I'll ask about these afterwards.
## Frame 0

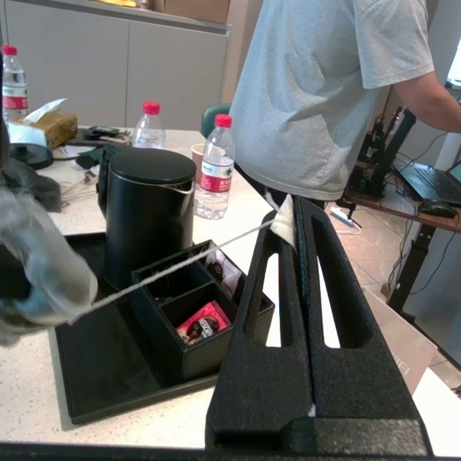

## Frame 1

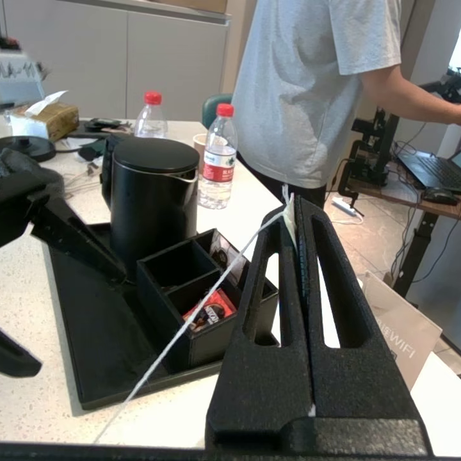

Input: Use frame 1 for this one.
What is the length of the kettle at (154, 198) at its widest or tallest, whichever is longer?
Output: About 6.8 inches.
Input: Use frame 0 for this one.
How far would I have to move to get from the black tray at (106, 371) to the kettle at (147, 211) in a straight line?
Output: The distance is about 8.1 inches.
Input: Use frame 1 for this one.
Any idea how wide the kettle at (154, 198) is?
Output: It measures about 4.8 inches.
